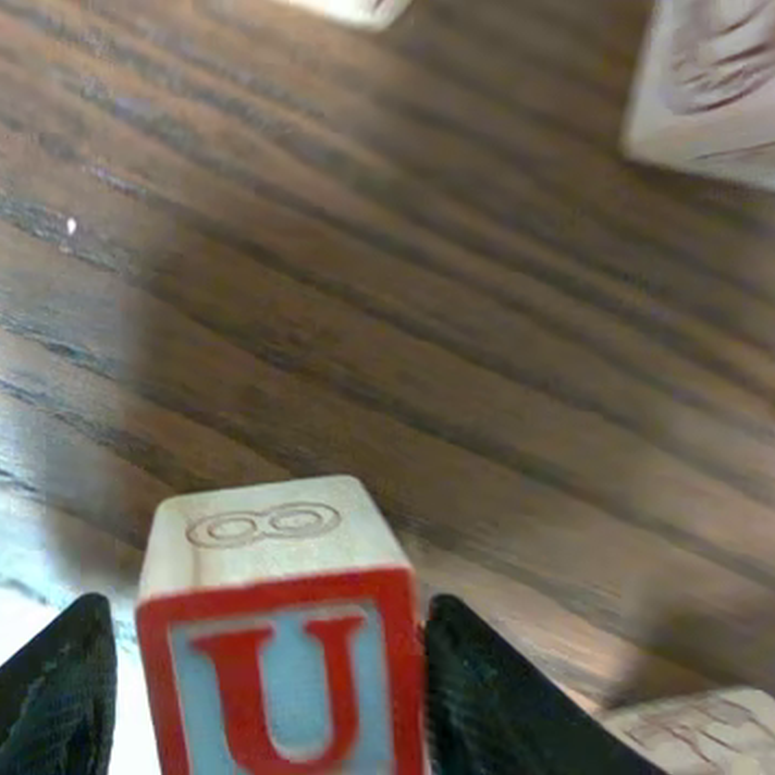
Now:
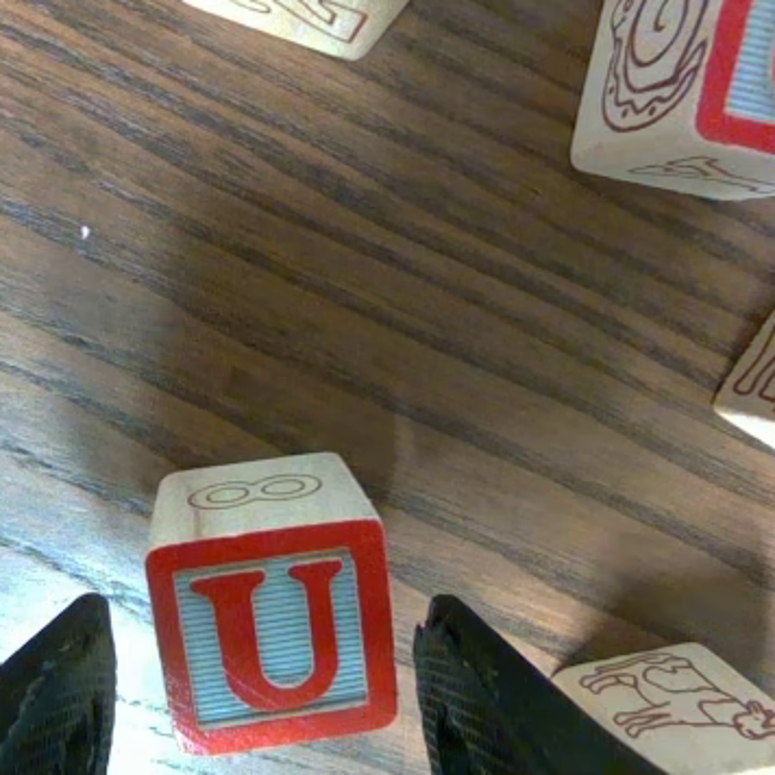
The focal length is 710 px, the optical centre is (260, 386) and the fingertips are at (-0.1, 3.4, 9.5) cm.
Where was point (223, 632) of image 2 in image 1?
[226, 697]
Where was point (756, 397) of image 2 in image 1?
out of view
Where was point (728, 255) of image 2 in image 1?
out of view
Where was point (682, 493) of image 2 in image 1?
[743, 522]
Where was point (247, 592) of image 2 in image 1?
[254, 651]
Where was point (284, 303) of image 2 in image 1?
[298, 309]
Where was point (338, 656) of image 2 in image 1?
[359, 726]
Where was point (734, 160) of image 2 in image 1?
out of view
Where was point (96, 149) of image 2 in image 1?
[84, 131]
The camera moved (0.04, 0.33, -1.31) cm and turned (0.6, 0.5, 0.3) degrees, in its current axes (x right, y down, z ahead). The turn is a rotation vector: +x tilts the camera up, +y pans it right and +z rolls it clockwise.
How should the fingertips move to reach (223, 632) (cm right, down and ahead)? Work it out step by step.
In image 1: (226, 697)
Lens distortion: small
With the camera's turn undone = (226, 697) rotated by (-0.6, -0.5, -0.3) degrees = (221, 706)
Shift in y = 706 - 632 = 74 px
Pixels from centre = 706 - 386 = 320 px
Depth = (focal length * move down - pixels from centre * move ahead) / shift = (710 * 0.33 - 320 * (-1.31)) / 74 = (234.3 - (-419.2)) / 74 = 653.5 / 74 = 8.8 cm
Right of the camera = (x - centre x) * depth / focal length = (223 - 260) * 8.8 / 710 = -0.5 cm
Down from the camera = (y - centre y) * depth / focal length = (632 - 386) * 8.8 / 710 = 3.0 cm
Offset = (right, down, depth) - fingertips = (-0.5, 3.0, 8.8) - (-0.1, 3.4, 9.5) = (-0.4, -0.4, -0.7) cm
Between the fingers? yes
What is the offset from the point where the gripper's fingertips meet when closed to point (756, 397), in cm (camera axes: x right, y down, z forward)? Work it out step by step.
In image 1: out of view, so can't triangulate
Depth ≈ 11.2 cm
Right of the camera = (x - centre x) * depth / focal length = (756 - 260) * 11.2 / 710 = 7.8 cm
Down from the camera = (y - centre y) * depth / focal length = (397 - 386) * 11.2 / 710 = 0.2 cm
Offset = (right, down, depth) - fingertips = (7.8, 0.2, 11.2) - (-0.1, 3.4, 9.5) = (7.9, -3.2, 1.7) cm
Between the fingers? no
